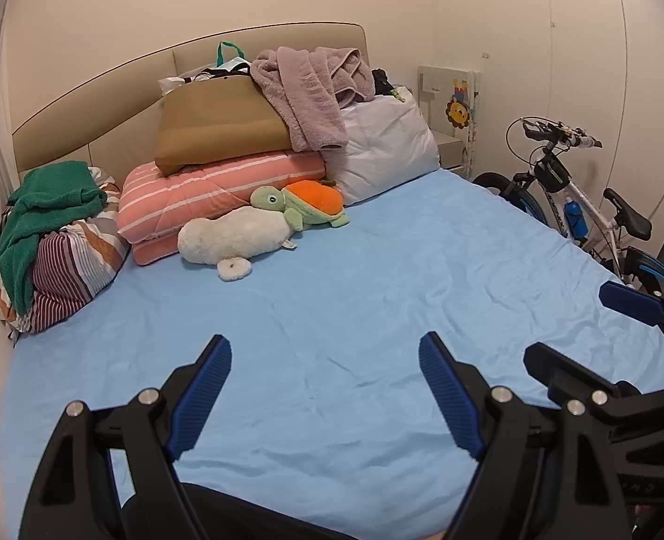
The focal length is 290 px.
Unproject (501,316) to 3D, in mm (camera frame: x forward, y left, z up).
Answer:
(495, -338, -95)

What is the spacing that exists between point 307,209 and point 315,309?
11.25 inches

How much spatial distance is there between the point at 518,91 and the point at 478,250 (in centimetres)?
109.1

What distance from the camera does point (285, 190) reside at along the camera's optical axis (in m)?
0.732

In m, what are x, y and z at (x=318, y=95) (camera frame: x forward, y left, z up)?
(0.680, 0.035, 0.478)

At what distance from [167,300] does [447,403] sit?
66.6 cm

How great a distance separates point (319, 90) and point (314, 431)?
0.793 metres

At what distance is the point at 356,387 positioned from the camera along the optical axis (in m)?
0.423

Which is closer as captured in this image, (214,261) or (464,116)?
(214,261)

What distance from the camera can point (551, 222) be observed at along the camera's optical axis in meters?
0.942

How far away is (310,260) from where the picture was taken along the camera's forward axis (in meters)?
0.670

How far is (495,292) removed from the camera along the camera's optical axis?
0.545m

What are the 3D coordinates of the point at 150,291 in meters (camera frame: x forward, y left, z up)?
(0.627, 0.464, -0.057)

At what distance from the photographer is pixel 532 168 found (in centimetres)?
88.2

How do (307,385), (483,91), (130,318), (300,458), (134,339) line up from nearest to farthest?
1. (300,458)
2. (307,385)
3. (134,339)
4. (130,318)
5. (483,91)

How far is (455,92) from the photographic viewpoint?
1.274 meters

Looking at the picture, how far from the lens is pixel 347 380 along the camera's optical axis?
17.08 inches

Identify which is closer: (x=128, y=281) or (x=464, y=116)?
(x=128, y=281)

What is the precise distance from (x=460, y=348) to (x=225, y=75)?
102.6cm

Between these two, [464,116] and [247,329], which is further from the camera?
[464,116]

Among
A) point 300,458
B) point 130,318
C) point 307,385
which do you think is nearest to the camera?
point 300,458

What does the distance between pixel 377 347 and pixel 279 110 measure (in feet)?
2.136

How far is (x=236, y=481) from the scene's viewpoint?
12.13 inches
